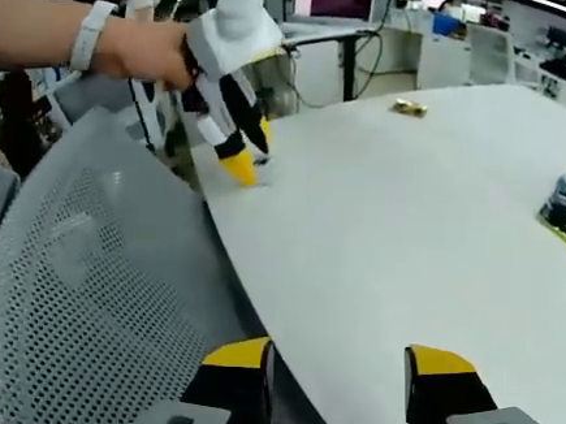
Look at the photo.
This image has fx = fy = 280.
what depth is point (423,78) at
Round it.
94 inches
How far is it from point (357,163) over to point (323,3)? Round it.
24 inches
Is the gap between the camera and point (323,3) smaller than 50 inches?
Yes
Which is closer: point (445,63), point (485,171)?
Point (485,171)
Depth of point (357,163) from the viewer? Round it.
13 inches
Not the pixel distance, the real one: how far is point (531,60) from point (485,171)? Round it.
115 inches
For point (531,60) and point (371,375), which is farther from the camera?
Point (531,60)
